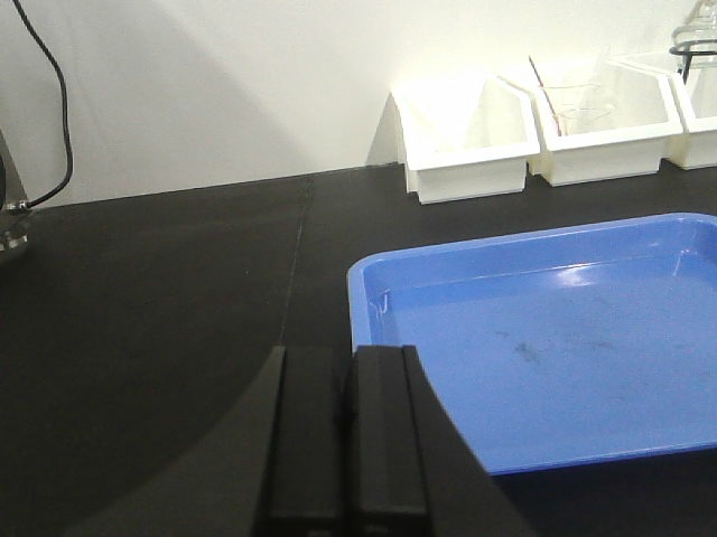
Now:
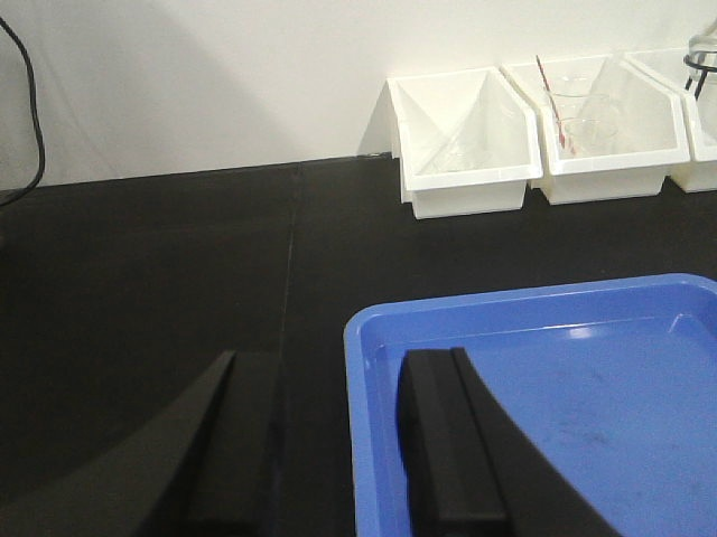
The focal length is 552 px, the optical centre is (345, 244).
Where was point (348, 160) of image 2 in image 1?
[357, 169]
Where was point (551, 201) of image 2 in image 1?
[552, 183]
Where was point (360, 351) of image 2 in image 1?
[362, 287]
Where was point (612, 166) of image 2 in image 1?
[607, 141]
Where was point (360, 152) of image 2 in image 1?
[368, 163]
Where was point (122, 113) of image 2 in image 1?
[146, 129]
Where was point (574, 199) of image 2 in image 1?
[575, 180]
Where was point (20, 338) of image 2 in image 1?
[38, 307]
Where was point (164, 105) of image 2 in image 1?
[184, 120]
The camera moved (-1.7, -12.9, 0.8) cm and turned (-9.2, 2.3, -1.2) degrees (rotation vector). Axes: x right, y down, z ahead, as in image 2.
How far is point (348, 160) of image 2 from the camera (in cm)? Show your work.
Match in image 1: (357, 169)
Lens distortion: small
With the camera's turn undone = (357, 169) rotated by (9.2, -2.3, 1.2) degrees = (337, 76)
Disparity in y = 76 - 160 = -84 px
Pixels from centre = 76 - 244 = -168 px
Depth = (focal length * move down - pixels from centre * move ahead) / disparity = (552 * (-12.9) - (-168) * 0.8) / (-84) = (-7120.8 - (-134.4)) / (-84) = -6986.4 / (-84) = 83.2 cm
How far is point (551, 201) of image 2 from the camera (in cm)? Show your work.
Match in image 1: (552, 183)
Lens distortion: small
With the camera's turn undone = (552, 183) rotated by (9.2, -2.3, 1.2) degrees = (535, 97)
Disparity in y = 97 - 201 = -104 px
Pixels from centre = 97 - 244 = -147 px
Depth = (focal length * move down - pixels from centre * move ahead) / disparity = (552 * (-12.9) - (-147) * 0.8) / (-104) = (-7120.8 - (-117.6)) / (-104) = -7003.2 / (-104) = 67.3 cm
